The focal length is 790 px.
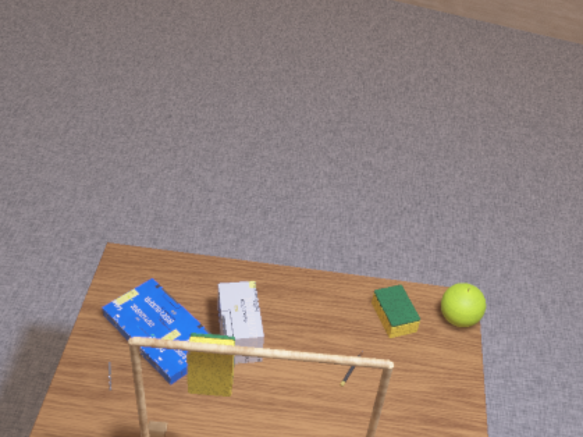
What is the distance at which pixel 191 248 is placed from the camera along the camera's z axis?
2.515m

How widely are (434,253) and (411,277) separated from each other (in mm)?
143

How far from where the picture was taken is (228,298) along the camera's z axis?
1.396m

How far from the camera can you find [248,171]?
110.41 inches

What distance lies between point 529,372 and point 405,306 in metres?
0.967

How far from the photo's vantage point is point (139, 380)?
1053 mm

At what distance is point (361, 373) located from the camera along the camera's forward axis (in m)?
1.385

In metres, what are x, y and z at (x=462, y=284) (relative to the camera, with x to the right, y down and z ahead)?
(0.321, 0.125, 1.458)

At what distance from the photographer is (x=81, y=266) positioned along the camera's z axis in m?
2.429

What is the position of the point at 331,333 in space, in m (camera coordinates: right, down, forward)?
(0.076, 0.213, 1.447)

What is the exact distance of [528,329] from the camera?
2363 mm

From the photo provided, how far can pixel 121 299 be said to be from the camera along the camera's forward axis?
1441 mm
